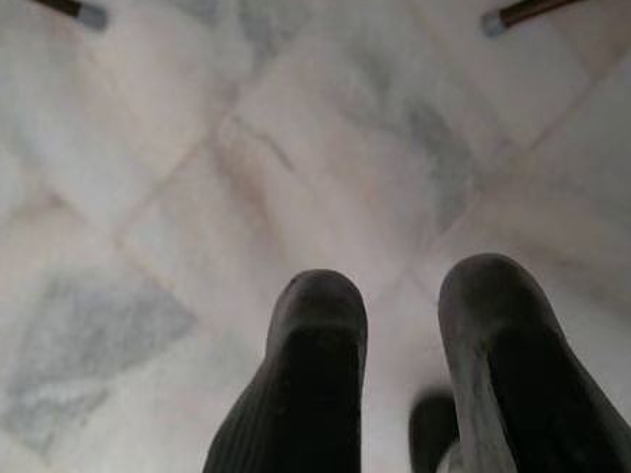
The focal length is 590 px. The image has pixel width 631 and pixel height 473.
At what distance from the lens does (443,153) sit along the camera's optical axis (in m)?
0.664

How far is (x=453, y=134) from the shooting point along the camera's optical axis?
0.664m

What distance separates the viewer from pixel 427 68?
674 mm

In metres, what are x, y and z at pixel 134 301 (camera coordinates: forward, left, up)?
(0.694, 0.209, -0.076)

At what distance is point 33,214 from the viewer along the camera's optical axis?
0.718 meters

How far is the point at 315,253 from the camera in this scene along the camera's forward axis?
67.2 centimetres

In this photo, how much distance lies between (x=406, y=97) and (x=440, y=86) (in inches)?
1.62

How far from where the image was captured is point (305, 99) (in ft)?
2.259

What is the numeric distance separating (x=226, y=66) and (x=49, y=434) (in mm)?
478

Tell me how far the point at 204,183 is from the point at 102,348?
0.743 ft

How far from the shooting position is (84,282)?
0.704m

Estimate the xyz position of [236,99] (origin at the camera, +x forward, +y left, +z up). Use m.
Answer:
(0.699, 0.091, 0.158)

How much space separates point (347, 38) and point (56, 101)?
0.352 meters

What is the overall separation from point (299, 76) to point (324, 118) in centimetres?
5.7

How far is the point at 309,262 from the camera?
2.203 feet

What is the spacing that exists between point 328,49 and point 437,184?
0.664 ft

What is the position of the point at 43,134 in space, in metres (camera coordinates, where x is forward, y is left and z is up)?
(0.724, 0.320, 0.120)

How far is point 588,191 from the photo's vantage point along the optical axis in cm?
64.0
